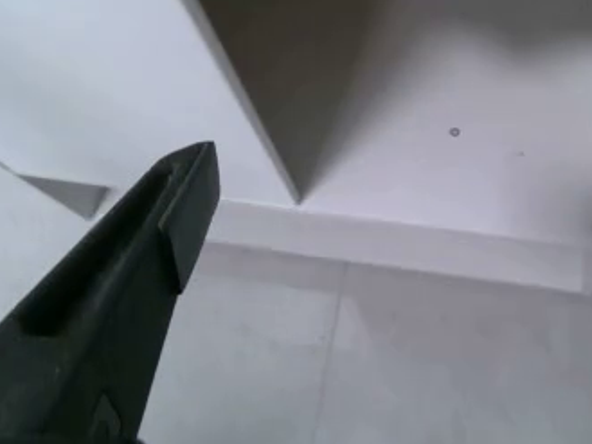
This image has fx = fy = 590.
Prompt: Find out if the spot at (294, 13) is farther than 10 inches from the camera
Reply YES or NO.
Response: YES

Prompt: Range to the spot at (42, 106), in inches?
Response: 16.0

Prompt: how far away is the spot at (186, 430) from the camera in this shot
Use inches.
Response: 24.1

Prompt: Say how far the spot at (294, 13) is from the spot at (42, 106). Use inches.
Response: 9.1

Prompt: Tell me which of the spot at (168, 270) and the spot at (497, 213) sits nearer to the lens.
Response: spot at (168, 270)

